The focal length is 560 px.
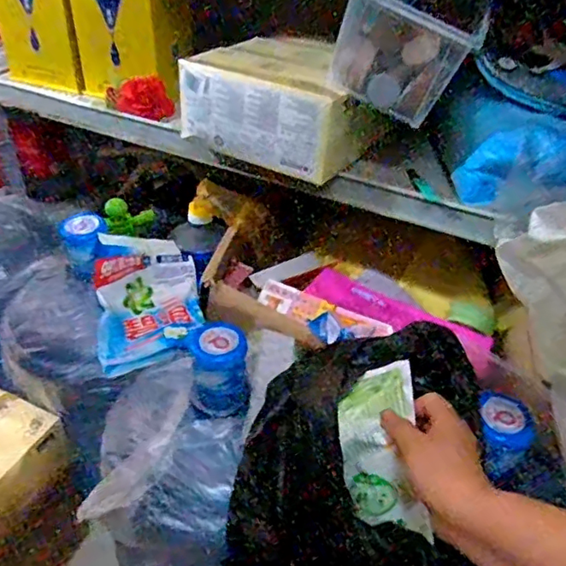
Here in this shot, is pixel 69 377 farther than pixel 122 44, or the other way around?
pixel 122 44

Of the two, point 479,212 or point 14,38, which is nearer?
point 479,212

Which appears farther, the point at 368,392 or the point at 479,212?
the point at 479,212

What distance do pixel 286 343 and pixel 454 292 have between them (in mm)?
324

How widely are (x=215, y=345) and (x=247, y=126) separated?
32.3 cm

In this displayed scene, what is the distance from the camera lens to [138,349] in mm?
669

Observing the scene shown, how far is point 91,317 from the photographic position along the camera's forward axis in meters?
0.686

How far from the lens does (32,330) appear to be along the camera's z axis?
2.297ft

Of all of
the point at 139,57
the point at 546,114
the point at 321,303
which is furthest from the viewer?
the point at 139,57

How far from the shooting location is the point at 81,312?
0.690 meters

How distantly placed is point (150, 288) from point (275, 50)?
0.372 meters

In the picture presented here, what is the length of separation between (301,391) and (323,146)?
12.26 inches

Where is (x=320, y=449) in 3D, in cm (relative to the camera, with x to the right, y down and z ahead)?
(3.5, 15.7, 52.6)

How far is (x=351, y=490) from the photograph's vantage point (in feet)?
1.670

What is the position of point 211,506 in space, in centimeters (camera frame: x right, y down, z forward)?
(-6.8, 21.3, 53.3)

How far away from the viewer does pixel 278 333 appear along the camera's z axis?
717mm

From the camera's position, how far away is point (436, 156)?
75.6 centimetres

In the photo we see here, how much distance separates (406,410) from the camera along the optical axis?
1.611 feet

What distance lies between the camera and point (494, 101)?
708 mm

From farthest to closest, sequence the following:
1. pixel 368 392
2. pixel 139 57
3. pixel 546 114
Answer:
1. pixel 139 57
2. pixel 546 114
3. pixel 368 392

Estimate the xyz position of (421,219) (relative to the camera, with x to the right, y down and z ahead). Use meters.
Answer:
(0.181, -0.083, 0.731)

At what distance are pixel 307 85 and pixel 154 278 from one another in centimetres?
31.2

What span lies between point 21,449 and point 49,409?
0.056 meters
